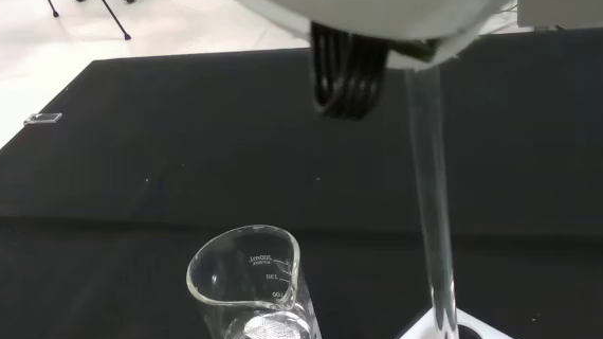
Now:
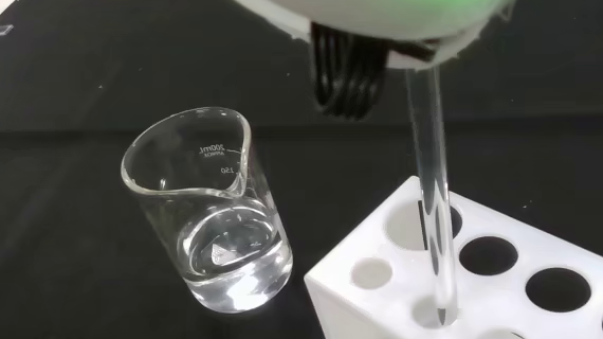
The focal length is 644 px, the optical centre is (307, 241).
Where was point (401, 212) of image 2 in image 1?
[431, 334]
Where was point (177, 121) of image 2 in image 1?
[234, 234]
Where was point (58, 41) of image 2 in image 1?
[106, 132]
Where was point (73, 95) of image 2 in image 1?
[121, 186]
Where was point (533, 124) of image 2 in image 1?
[541, 241]
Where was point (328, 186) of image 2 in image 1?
[356, 288]
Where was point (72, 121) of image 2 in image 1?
[120, 210]
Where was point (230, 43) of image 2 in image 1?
[265, 145]
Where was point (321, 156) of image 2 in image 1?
[349, 258]
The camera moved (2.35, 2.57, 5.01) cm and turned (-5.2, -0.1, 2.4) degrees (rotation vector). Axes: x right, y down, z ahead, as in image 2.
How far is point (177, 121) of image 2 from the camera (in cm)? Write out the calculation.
Match in image 1: (234, 234)
Lens distortion: small
With the camera's turn undone = (234, 234) rotated by (5.2, 0.1, -2.4) degrees = (233, 178)
Parallax in y = 178 − 121 = 57 px
Pixels from centre = 178 − 241 = -63 px
Depth = (focal length × move down − pixels from centre × move ahead) ÷ parallax = (644 × 2.57 − (-63) × 5.01) ÷ 57 = (1655.08 − (-315.63)) ÷ 57 = 1970.71 ÷ 57 = 34.6 cm
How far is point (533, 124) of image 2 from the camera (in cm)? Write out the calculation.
Match in image 1: (541, 241)
Lens distortion: small
With the camera's turn undone = (541, 241) rotated by (5.2, 0.1, -2.4) degrees = (542, 172)
Parallax in y = 172 − 124 = 48 px
Pixels from centre = 172 − 241 = -69 px
Depth = (focal length × move down − pixels from centre × move ahead) ÷ parallax = (644 × 2.57 − (-69) × 5.01) ÷ 48 = (1655.08 − (-345.69)) ÷ 48 = 2000.77 ÷ 48 = 41.7 cm
